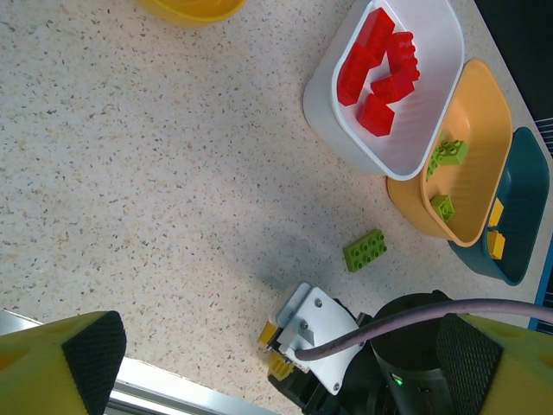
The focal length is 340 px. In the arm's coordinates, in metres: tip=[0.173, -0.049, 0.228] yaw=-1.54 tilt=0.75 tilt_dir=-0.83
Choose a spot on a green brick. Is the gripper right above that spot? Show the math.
Green brick: pixel (363, 249)
Going straight down, the gripper lands at: (127, 245)
Error right in the image ≈ 0.266 m
Error up in the image ≈ -0.021 m
Image right, in the arm's axes = (cos(yaw), sin(yaw)) = (cos(-1.54), sin(-1.54)) = (0.031, -1.000)
Image up, in the arm's axes = (-sin(yaw), cos(yaw)) = (1.000, 0.031)
Move = error right × image right + error up × image up = 0.266 × (0.031, -1.000) + (-0.021) × (1.000, 0.031) = (-0.013, -0.267) m
Target = tip + move = (0.173, -0.049) + (-0.013, -0.267) = (0.160, -0.316) m
Distance to move = √((-0.013)² + (-0.267)²) = 0.267 m
Lined up (within 0.02 m)? 0.267 ≥ 0.02, so no
